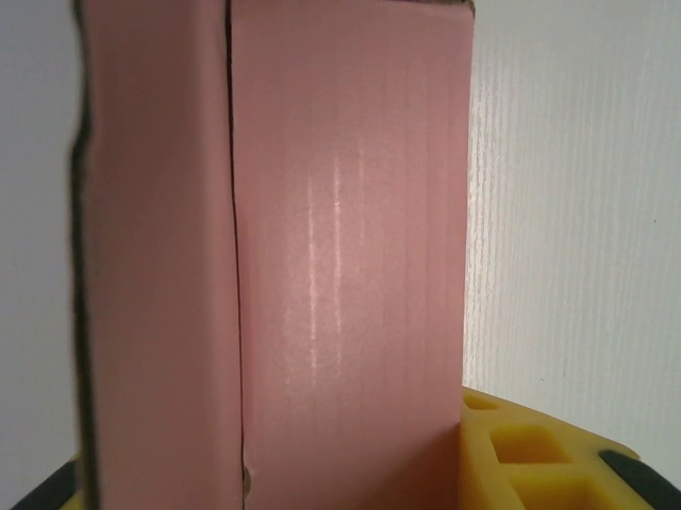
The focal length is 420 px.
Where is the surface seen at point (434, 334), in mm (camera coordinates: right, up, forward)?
(16, -13, 67)

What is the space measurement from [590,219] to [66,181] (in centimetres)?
21.9

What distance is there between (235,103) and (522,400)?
194mm

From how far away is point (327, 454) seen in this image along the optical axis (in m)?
0.063

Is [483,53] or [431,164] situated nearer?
[431,164]

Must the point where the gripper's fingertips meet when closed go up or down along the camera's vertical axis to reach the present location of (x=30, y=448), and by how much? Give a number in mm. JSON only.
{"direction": "down", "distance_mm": 42}

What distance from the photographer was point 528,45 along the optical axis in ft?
0.572

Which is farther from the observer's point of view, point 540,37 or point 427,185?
point 540,37

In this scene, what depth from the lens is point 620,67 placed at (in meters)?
0.181

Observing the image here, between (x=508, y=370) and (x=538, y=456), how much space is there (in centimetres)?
13.8

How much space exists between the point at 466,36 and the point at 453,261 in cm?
3.5

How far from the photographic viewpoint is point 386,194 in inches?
2.45

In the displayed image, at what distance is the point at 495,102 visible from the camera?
0.175 metres

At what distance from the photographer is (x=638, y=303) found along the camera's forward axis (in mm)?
197

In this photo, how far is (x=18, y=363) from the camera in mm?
159

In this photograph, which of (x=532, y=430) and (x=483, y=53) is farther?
(x=483, y=53)

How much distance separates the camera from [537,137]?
0.180 metres

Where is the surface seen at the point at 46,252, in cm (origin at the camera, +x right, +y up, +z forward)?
(-11.0, 0.1, 15.7)

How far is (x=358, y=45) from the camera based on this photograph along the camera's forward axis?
5.9 cm

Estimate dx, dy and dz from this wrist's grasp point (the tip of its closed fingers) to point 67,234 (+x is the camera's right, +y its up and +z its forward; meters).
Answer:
(-0.104, 0.042, 0.064)

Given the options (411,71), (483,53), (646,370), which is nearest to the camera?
(411,71)

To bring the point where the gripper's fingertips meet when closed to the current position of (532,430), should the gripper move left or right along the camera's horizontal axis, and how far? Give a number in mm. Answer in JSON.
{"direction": "right", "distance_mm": 30}

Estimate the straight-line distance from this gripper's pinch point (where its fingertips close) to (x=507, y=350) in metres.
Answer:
0.124

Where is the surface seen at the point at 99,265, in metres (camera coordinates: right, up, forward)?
(-0.030, -0.001, 0.052)

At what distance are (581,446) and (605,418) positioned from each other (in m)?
0.176

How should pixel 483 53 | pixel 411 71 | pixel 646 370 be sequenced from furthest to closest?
pixel 646 370, pixel 483 53, pixel 411 71
